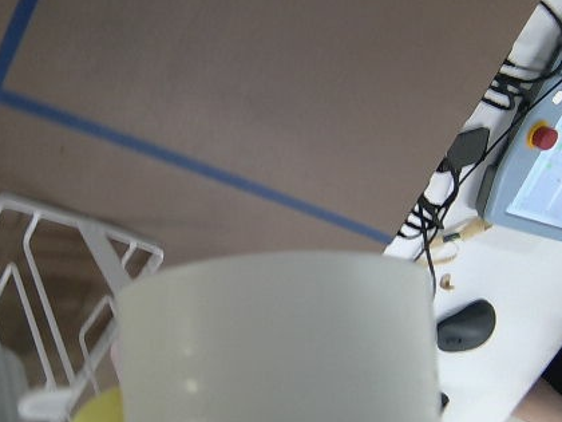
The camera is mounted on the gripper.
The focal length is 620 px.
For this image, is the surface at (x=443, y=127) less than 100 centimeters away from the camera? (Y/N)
Y
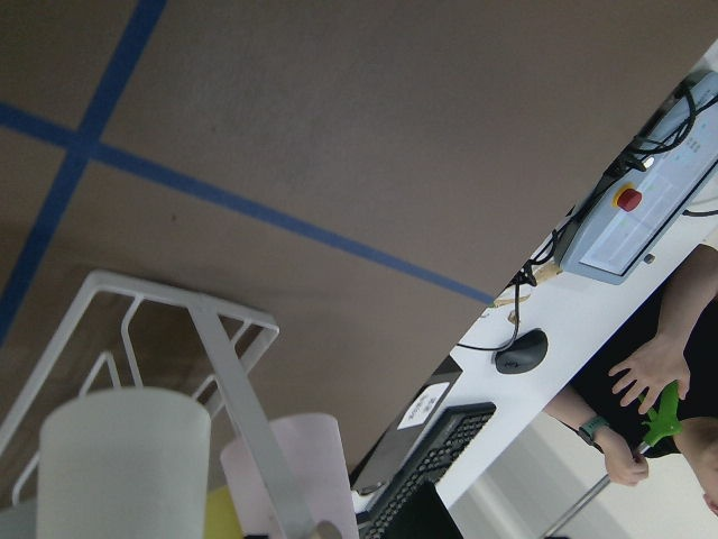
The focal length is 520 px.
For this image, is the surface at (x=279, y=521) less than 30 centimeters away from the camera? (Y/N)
Y
